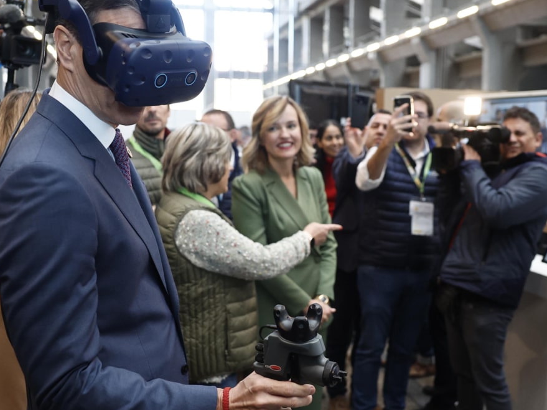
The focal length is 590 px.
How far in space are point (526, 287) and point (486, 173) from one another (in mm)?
636

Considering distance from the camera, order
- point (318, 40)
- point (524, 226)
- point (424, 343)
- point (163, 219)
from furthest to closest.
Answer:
point (318, 40)
point (424, 343)
point (524, 226)
point (163, 219)

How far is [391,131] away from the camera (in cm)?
261

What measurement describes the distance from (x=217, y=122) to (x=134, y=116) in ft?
9.47

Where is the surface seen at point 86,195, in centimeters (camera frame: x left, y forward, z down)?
(27, 85, -1)

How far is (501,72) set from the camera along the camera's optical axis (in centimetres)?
1098

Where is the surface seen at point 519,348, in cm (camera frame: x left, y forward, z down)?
(-129, 302, 75)

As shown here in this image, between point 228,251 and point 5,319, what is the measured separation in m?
1.02

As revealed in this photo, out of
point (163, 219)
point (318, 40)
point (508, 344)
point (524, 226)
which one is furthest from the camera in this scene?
point (318, 40)

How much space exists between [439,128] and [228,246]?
124 cm

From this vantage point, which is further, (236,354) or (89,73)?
(236,354)

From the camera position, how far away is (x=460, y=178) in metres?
2.47

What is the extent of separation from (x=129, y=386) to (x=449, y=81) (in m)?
13.6

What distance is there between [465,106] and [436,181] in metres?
0.40

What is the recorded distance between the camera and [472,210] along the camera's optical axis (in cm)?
248

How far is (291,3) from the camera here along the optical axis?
20.7 meters

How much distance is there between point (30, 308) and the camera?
2.65 ft

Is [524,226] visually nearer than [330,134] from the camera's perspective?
Yes

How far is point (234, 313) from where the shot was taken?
1.95 meters

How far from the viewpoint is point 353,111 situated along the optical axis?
11.3 feet

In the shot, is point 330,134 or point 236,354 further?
point 330,134

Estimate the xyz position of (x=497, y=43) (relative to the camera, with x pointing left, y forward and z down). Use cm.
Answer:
(-417, 1083, -300)

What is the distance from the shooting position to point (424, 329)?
394 cm
